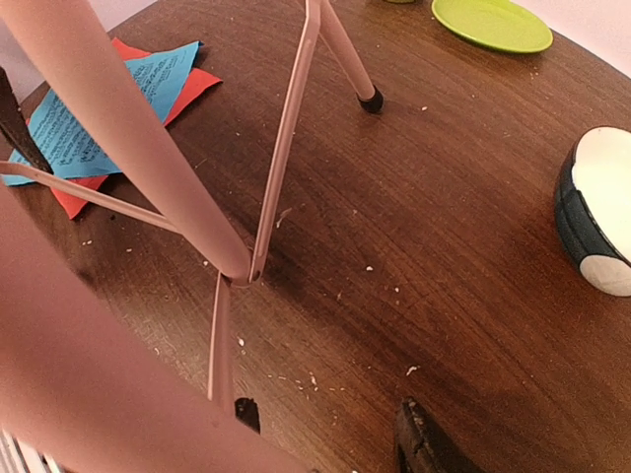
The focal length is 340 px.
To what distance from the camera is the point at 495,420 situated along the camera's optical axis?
0.499 ft

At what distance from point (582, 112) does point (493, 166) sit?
14.6 centimetres

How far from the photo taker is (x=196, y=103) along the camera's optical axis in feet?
0.986

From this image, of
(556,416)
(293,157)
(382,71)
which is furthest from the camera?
(382,71)

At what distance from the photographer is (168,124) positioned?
28.9 centimetres

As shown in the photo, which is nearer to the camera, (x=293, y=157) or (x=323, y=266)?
(x=323, y=266)

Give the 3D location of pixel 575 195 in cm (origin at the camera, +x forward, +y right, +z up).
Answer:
(14.5, 13.9, 2.1)

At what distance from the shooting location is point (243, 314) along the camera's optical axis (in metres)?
0.200

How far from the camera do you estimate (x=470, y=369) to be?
168 millimetres

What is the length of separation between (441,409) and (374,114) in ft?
0.730

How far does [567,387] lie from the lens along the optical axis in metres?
0.151

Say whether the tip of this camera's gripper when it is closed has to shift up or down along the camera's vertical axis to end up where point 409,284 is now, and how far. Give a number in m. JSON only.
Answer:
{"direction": "up", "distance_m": 0.024}

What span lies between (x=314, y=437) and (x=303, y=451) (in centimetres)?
1.1

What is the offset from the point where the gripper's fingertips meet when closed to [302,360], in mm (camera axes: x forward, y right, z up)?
(91, -12, -18)

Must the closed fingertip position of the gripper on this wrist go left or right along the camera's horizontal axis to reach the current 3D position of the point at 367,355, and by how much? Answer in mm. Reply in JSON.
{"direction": "right", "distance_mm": 25}

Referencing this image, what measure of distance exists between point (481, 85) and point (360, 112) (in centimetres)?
12.6

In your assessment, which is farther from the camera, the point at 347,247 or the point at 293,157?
the point at 293,157

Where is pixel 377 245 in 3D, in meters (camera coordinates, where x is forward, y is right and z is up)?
(0.210, 0.036, -0.007)

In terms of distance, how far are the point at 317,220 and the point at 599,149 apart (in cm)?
19.5

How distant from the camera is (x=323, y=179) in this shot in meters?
0.238

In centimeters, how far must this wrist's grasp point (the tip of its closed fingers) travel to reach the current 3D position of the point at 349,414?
8.8

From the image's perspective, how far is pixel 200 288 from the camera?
0.211m

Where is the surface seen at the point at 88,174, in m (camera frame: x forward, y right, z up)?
(0.272, -0.229, 0.059)

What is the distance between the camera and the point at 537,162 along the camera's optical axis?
8.86 inches

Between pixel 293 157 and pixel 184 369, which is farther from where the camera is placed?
pixel 293 157

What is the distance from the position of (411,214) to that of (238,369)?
148 millimetres

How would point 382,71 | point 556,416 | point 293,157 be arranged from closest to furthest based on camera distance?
point 556,416, point 293,157, point 382,71
